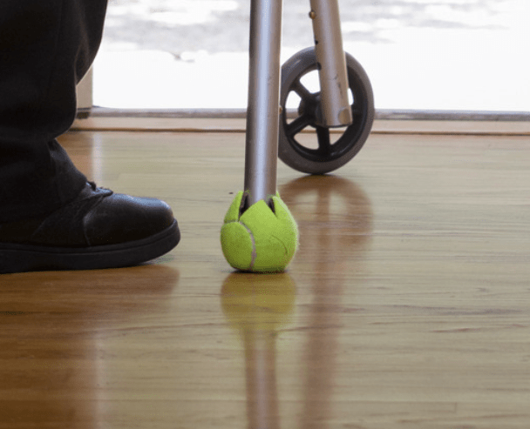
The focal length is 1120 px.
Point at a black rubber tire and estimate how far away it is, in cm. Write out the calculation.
Position in the image: (309, 113)
Opposite edges: (314, 49), (319, 173)
Span in the image = √((319 - 314)² + (173 - 49)²) = 124 px
Physical span ≈ 14.6 cm
Depth = focal length · physical span / span in the image = 1120 · 14.6 / 124 = 131.9 cm
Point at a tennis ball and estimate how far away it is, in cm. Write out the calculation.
Position in the image: (259, 236)
Opposite edges: (221, 228), (297, 244)
Span in the image = √((297 - 221)² + (244 - 228)²) = 78 px
Physical span ≈ 6.2 cm
Depth = focal length · physical span / span in the image = 1120 · 6.2 / 78 = 89.0 cm
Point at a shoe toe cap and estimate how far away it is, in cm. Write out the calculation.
Position in the image: (125, 219)
Opposite edges: (84, 226), (172, 211)
Span in the image = √((172 - 84)² + (226 - 211)²) = 89 px
Physical span ≈ 7.3 cm
Depth = focal length · physical span / span in the image = 1120 · 7.3 / 89 = 91.9 cm
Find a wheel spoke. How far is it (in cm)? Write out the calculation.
Position in the image: (323, 141)
Opposite edges: (322, 127), (325, 157)
Span in the image = √((325 - 322)² + (157 - 127)²) = 30 px
Physical span ≈ 3.5 cm
Depth = focal length · physical span / span in the image = 1120 · 3.5 / 30 = 130.7 cm
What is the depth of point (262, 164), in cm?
91.0
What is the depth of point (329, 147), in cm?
133.0
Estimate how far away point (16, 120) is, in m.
0.873
